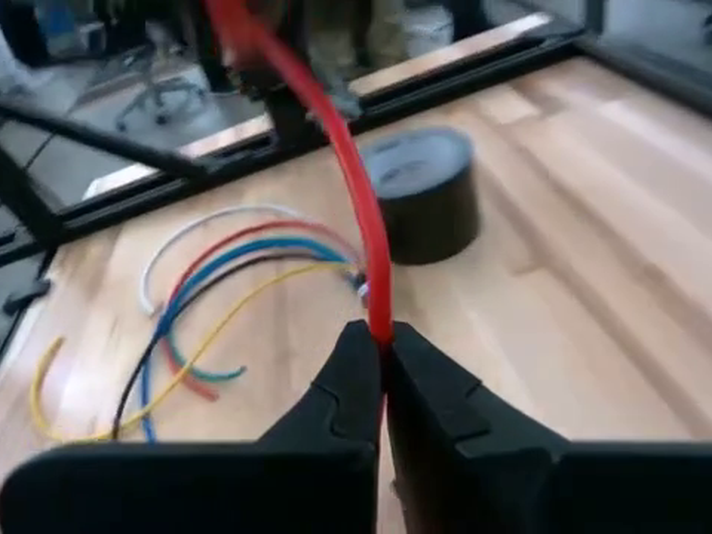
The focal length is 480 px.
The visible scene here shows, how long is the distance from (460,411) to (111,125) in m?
4.05

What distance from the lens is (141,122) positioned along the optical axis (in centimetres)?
345.4

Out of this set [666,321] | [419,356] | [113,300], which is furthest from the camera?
[113,300]

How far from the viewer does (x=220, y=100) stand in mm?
3335

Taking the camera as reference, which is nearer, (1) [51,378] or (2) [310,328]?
(2) [310,328]

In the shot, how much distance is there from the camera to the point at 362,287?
38.4 centimetres

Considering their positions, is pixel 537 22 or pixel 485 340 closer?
pixel 485 340

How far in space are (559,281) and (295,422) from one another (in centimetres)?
33.3

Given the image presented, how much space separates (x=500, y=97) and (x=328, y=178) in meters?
0.23

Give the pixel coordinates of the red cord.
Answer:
(338, 141)

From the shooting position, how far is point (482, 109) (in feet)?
1.90

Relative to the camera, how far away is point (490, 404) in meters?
0.07

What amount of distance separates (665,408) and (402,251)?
0.681 feet

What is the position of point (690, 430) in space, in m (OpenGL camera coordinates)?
(0.176, -0.086, -0.259)

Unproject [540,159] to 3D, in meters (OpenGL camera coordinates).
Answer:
(0.178, 0.104, -0.470)

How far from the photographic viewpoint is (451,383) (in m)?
0.07

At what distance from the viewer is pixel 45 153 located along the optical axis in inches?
141.68

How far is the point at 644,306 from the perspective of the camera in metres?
0.32
